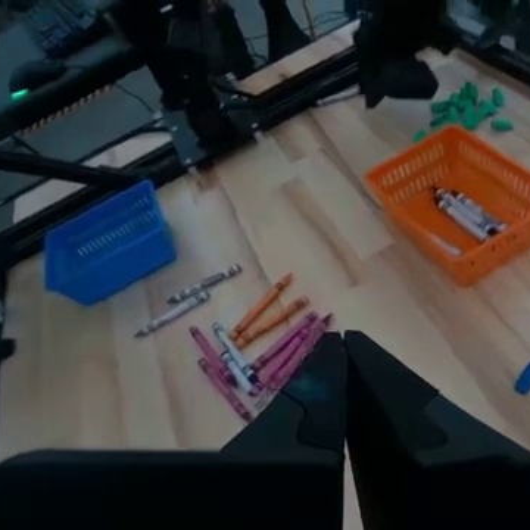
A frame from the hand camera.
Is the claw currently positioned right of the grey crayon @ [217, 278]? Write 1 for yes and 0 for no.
1
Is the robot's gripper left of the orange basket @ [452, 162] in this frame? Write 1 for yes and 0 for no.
1
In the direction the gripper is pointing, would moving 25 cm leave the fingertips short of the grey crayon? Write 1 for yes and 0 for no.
1
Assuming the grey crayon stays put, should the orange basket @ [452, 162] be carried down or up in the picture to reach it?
Down
